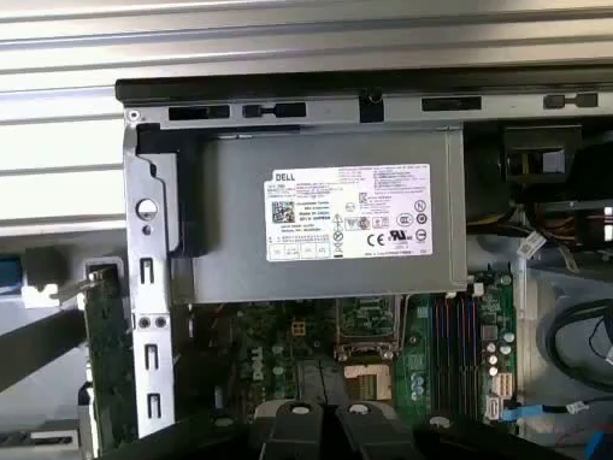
Operator: In this picture, how far from the camera is the spot at (316, 311) (cm)? Number only.
Robot: 36.6
Operator: Less than 20 cm between the lens and the spot at (537, 242)? (Y/N)
Robot: N.
Operator: Estimate the true distance between the spot at (457, 394) and the spot at (99, 290). Give it in cm. Number only.
Robot: 27.5
Operator: Who's farther from the camera here, the spot at (457, 394) or the spot at (99, 290)?
Robot: spot at (457, 394)
Operator: quick q: the spot at (66, 363) under 60 cm from the cam? (Y/N)
Robot: Y.
Operator: Straight-line distance, the spot at (316, 311) to the spot at (345, 413) (cm)? Number only.
Robot: 25.0
Operator: Quick check: how far is the spot at (66, 363) from the spot at (270, 235) (cm)? Number only.
Robot: 24.4
